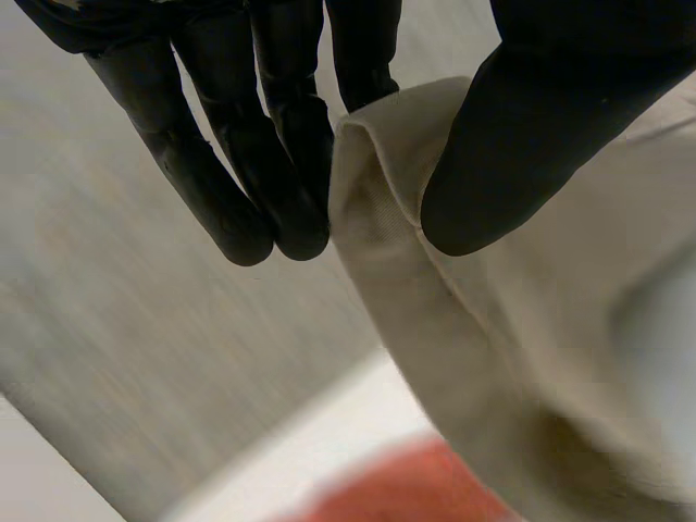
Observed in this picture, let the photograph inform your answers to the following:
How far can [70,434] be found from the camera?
1.975 ft

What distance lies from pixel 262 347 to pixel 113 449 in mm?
259

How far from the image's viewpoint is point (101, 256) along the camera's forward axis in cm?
58.9

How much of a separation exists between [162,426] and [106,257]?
26.5cm

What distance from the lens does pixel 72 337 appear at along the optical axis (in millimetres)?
591

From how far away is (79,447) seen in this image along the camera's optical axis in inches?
23.91

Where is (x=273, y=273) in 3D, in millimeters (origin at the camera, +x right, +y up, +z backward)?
(-115, -14, -650)

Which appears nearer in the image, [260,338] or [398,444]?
[398,444]

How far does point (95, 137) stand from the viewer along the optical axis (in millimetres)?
570

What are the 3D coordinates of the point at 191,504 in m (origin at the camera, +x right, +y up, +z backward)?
(-0.245, -0.373, -0.659)

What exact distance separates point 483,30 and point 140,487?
2.934ft

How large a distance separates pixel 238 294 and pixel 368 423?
10.49 inches

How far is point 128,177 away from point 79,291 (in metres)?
0.172

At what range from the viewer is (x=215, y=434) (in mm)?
659

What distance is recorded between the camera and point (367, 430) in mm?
586

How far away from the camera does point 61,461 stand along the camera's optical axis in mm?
596

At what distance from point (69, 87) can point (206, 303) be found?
1.112ft

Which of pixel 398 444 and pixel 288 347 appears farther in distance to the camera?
pixel 288 347

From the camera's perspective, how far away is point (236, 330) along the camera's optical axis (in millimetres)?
648

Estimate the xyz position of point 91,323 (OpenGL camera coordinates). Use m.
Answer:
(-0.361, -0.083, -0.596)
